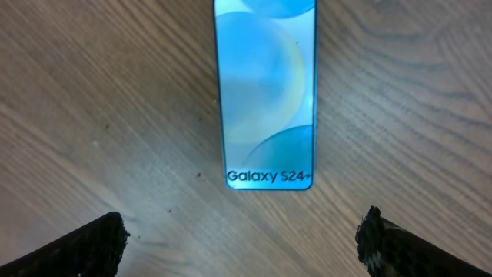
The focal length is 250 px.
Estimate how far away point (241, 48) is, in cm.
18.7
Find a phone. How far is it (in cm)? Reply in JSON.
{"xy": [265, 29], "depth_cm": 18.1}
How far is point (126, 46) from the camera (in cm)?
20.3
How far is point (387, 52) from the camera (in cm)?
18.5
